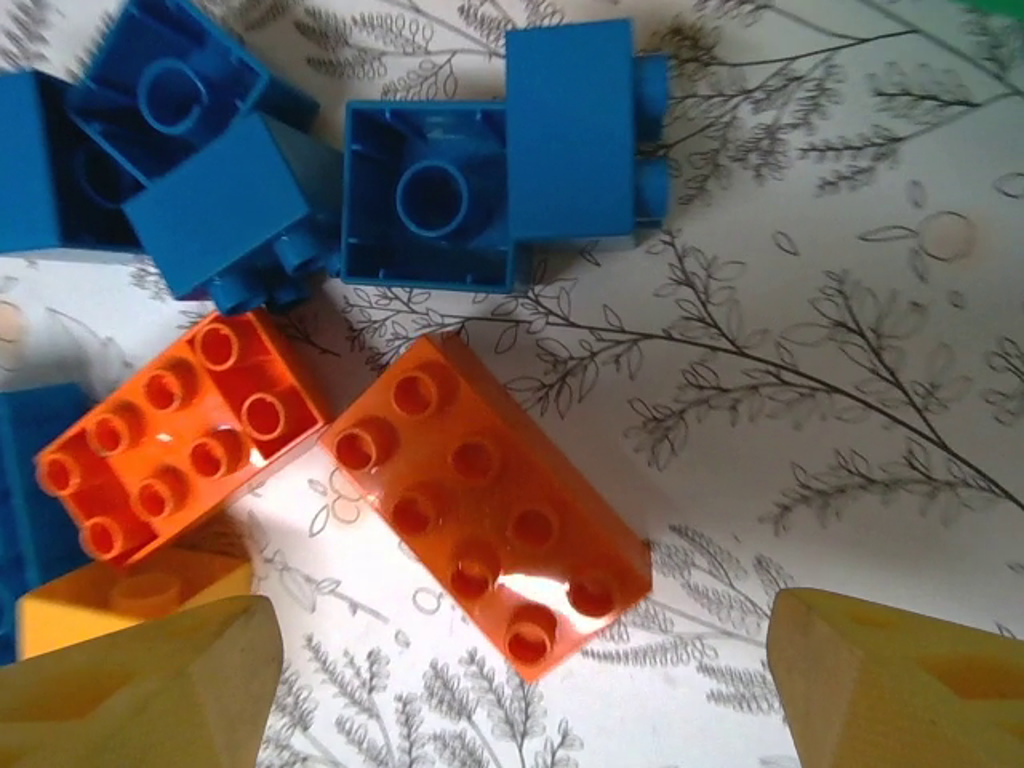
Operator: depth of the long red-orange brick near (482, 504)
Use centimetres. Return JSON.
Robot: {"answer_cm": 11.5}
Operator: Could you tell me the width of the shorter red-orange brick near (168, 456) in centimetres? Return JSON.
Robot: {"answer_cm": 3.2}
Operator: How wide is the long red-orange brick near (482, 504) where the fingers would close on it in centimetres? Return JSON.
Robot: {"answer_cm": 3.4}
Operator: What's the physical length of the long red-orange brick near (482, 504) in centimetres? Return JSON.
Robot: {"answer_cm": 6.2}
Operator: What depth would a depth sensor at the camera report for the shorter red-orange brick near (168, 456) in centimetres? Return JSON.
Robot: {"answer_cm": 12.8}
